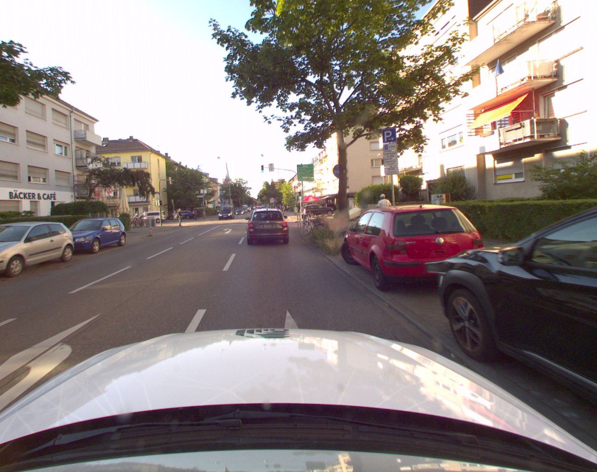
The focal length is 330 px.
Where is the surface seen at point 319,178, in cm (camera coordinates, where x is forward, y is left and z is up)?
(7457, -420, 1296)

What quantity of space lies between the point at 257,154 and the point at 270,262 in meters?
36.8

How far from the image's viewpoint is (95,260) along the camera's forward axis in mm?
10760

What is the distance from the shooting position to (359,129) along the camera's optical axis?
1364 cm

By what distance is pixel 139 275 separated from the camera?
24.4 feet

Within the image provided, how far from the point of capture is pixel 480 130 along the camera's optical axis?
21736 mm

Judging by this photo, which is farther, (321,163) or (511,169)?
(321,163)

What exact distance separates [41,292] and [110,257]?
18.3 feet

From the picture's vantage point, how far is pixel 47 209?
84.2 ft

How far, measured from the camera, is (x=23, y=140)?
889 inches

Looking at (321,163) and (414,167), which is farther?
(321,163)

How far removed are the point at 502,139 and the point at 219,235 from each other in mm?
15941

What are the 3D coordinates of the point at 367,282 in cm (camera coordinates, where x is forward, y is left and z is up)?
(655, -125, -85)

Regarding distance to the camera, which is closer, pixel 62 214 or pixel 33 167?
pixel 62 214

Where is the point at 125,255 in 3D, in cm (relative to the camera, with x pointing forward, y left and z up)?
(1181, 664, -73)

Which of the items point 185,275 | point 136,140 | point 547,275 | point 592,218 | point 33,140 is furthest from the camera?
point 136,140

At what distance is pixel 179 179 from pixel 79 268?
5107cm

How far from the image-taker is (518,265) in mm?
2849

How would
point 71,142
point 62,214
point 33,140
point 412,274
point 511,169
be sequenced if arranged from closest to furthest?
point 412,274 → point 511,169 → point 62,214 → point 33,140 → point 71,142

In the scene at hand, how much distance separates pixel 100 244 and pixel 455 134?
23.5 metres

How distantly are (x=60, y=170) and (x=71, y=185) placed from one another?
6.91 ft

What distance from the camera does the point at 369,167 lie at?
54.0m

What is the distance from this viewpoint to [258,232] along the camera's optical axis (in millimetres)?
12381
